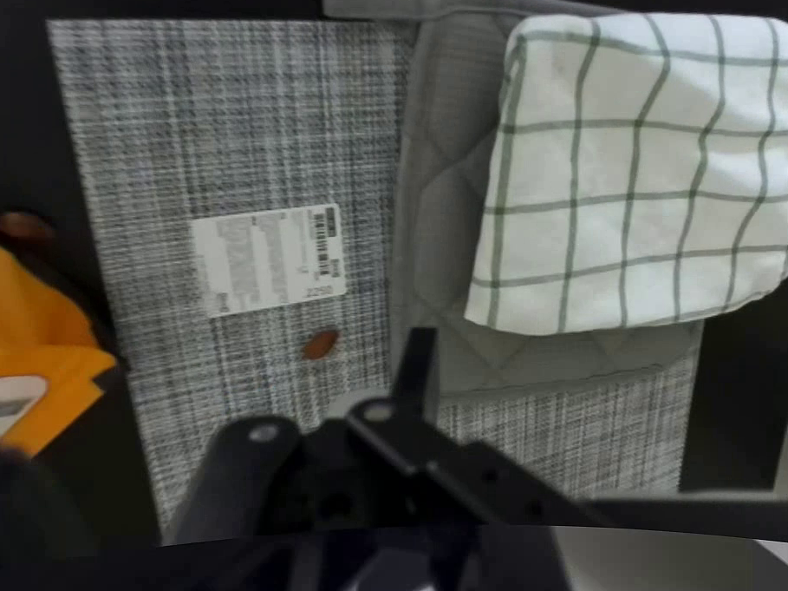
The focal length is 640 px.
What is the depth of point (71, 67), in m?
0.220
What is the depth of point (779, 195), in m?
0.340
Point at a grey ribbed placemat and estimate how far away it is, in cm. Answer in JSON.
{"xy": [231, 121], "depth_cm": 24.7}
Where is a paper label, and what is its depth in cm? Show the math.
Position in the image: (269, 259)
Endpoints: (196, 269), (342, 248)
Span in pixels = sqrt((342 - 196)^2 + (269 - 248)^2) = 148 px
Physical span ≈ 6.0 cm
Depth = focal length * physical span / span in pixels = 640 * 6.0 / 148 = 25.9 cm
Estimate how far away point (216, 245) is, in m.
0.261
